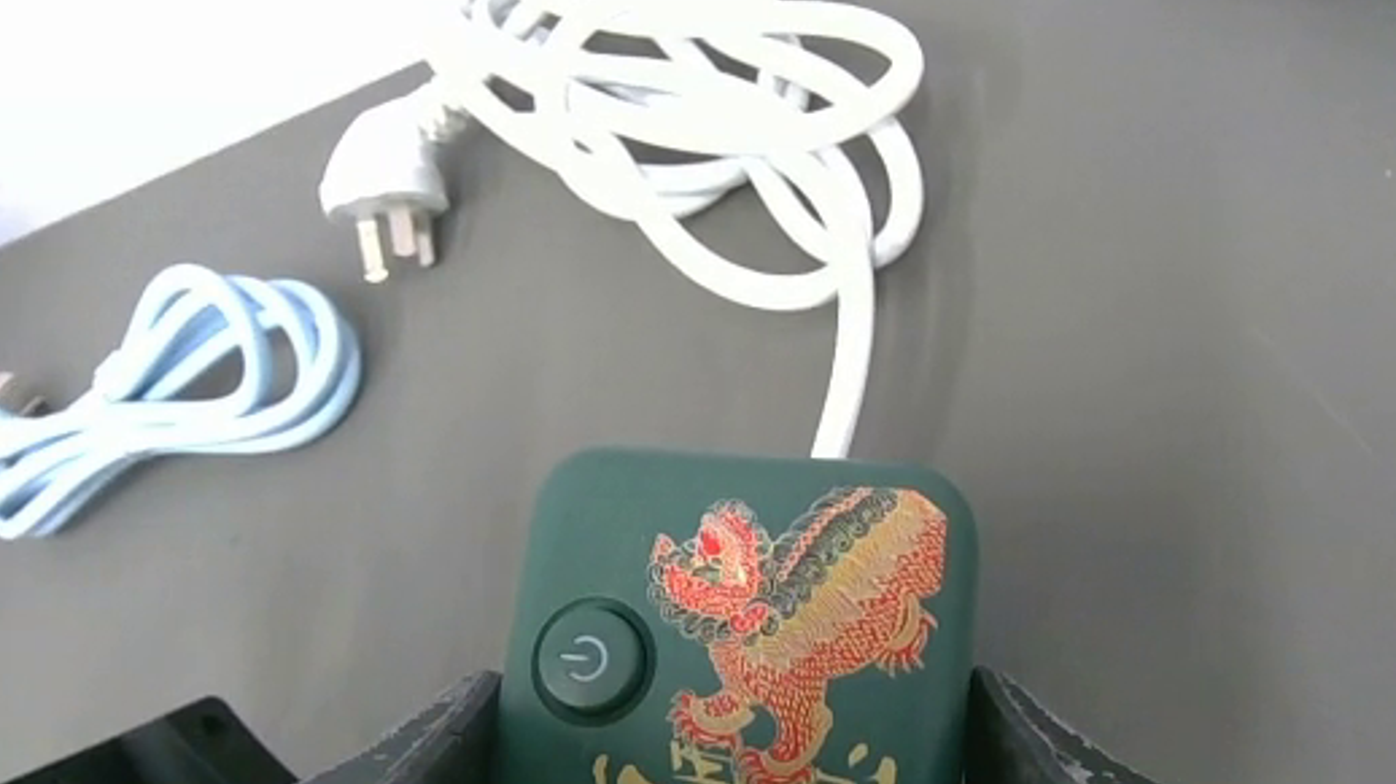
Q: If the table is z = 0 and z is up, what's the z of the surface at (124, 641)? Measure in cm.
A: Around 0.0 centimetres.
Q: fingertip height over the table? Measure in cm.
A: Around 6.9 centimetres.
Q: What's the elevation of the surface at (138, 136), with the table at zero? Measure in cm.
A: Around 1.9 centimetres.
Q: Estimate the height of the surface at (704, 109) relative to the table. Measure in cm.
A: Around 3.2 centimetres.
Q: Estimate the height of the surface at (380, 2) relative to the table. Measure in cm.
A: Around 2.4 centimetres.
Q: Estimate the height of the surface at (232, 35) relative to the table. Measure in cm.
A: Around 3.6 centimetres.
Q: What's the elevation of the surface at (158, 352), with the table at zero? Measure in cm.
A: Around 2.9 centimetres.
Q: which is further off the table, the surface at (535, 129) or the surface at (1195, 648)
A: The surface at (535, 129).
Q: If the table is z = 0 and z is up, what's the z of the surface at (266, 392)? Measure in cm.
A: Around 1.5 centimetres.
